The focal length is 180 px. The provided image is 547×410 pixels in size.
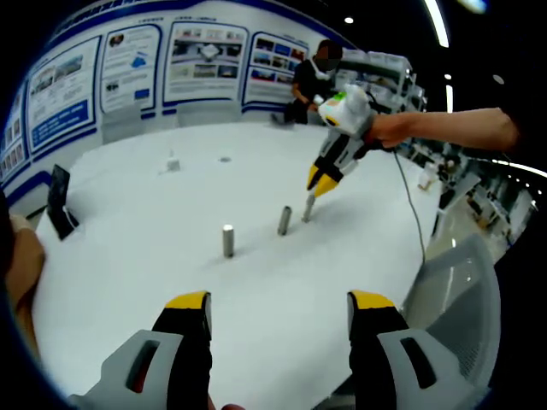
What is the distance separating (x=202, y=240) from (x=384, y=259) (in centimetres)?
34.5

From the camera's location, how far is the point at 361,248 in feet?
1.07

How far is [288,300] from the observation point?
0.743ft

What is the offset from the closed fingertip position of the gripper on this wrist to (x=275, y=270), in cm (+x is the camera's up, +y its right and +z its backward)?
(-3.4, -0.4, -14.9)

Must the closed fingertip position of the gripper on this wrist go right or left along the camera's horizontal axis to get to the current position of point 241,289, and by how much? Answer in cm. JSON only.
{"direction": "left", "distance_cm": 5.1}

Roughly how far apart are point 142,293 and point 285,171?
1.611ft

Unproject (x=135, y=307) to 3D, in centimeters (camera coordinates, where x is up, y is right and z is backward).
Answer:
(-13.3, -19.1, -16.3)

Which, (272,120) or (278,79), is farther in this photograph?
(278,79)

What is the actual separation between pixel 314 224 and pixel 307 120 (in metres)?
1.38

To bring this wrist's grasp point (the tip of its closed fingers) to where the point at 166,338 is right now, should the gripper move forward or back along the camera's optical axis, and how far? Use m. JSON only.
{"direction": "back", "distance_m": 0.066}

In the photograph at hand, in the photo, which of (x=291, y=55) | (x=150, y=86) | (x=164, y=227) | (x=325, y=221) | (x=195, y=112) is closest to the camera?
(x=164, y=227)

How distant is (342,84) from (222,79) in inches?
70.18

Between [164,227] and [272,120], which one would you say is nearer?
[164,227]

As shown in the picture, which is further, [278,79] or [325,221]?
[278,79]

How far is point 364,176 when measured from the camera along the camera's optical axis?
2.163 feet

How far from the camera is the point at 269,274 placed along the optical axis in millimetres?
257

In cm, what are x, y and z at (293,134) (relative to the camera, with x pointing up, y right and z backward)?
(44.2, 10.3, -100.6)

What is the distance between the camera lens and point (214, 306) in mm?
201

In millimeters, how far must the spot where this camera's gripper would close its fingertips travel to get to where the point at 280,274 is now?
149

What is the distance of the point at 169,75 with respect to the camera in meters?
1.29

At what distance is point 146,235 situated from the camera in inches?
10.43

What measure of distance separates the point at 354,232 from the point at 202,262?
0.30 m

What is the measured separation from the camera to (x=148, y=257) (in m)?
0.23

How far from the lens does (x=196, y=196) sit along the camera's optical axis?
380 mm

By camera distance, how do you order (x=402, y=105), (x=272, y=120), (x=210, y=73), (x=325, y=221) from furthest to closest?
1. (x=402, y=105)
2. (x=210, y=73)
3. (x=272, y=120)
4. (x=325, y=221)

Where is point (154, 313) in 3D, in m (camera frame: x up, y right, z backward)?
(-0.136, -0.158, -0.167)

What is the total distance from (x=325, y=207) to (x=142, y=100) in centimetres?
211.9
